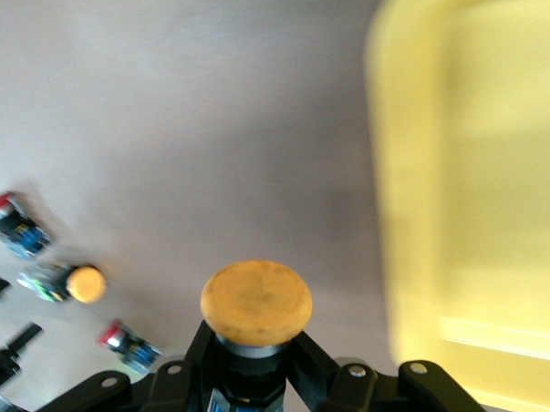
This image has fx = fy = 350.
From where this photo was taken, how far away is the spot at x=6, y=31? Reply in plain English.
Answer:
Along the camera's viewing axis, the spot at x=6, y=31 is 27 cm out.
From where this photo was taken, how far away is the spot at x=366, y=238? Reply in plain English.
Answer:
Along the camera's viewing axis, the spot at x=366, y=238 is 23 cm out.
From where this photo was taken, how far away is the spot at x=153, y=216? Reply in plain English.
Answer:
Along the camera's viewing axis, the spot at x=153, y=216 is 32 cm out.
From where this photo was taken, how far away is the spot at x=315, y=238? Reply in plain English.
Answer:
Along the camera's viewing axis, the spot at x=315, y=238 is 25 cm out.
From where this photo was taken, how far away is the spot at x=417, y=399? Reply in plain English.
Answer:
Along the camera's viewing axis, the spot at x=417, y=399 is 10 cm out.
From where this photo was taken, how far away is the spot at x=328, y=66? Reply in plain English.
Answer:
Along the camera's viewing axis, the spot at x=328, y=66 is 18 cm out.
What's the length of the vector from the spot at x=417, y=399 to the spot at x=315, y=238? Reply in plain English.
Answer:
distance from the spot at x=417, y=399 to the spot at x=315, y=238 is roughly 16 cm
